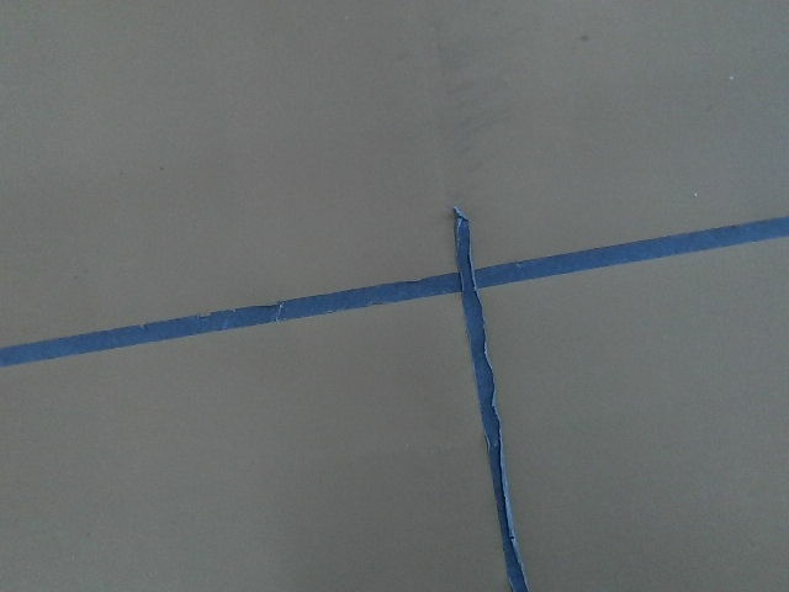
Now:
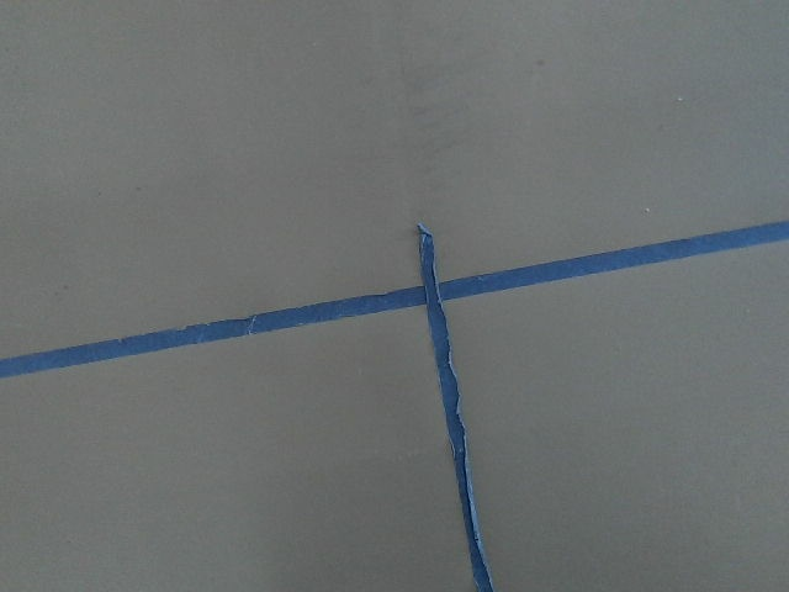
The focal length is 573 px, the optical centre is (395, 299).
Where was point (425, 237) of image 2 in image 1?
[461, 221]
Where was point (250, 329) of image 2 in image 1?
[278, 316]
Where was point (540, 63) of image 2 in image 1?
[584, 39]
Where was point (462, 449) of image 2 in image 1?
[498, 443]
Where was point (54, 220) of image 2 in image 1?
[74, 200]
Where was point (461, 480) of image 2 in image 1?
[496, 475]
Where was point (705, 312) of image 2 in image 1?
[754, 303]
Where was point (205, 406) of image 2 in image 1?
[230, 395]
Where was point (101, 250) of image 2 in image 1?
[123, 233]
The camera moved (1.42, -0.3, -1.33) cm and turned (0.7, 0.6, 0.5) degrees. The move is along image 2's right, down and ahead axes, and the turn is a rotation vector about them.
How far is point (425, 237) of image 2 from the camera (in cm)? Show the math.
Match in image 1: (461, 221)
Lens distortion: small
Without the rotation = (461, 221) rotated by (-0.7, -0.6, -0.5) degrees = (454, 228)
Disparity in x = 454 - 425 = 29 px
Pixels from centre = 454 - 395 = 59 px
Depth = (focal length * move right - pixels from centre * move ahead) / disparity = (573 * 1.42 - 59 * (-1.33)) / 29 = (813.66 - (-78.47)) / 29 = 892.13 / 29 = 30.8 cm
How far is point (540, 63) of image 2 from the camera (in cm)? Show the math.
Match in image 1: (584, 39)
Lens distortion: small
Without the rotation = (584, 39) rotated by (-0.7, -0.6, -0.5) degrees = (574, 47)
Disparity in x = 574 - 540 = 34 px
Pixels from centre = 574 - 395 = 179 px
Depth = (focal length * move right - pixels from centre * move ahead) / disparity = (573 * 1.42 - 179 * (-1.33)) / 34 = (813.66 - (-238.07)) / 34 = 1051.73 / 34 = 30.9 cm
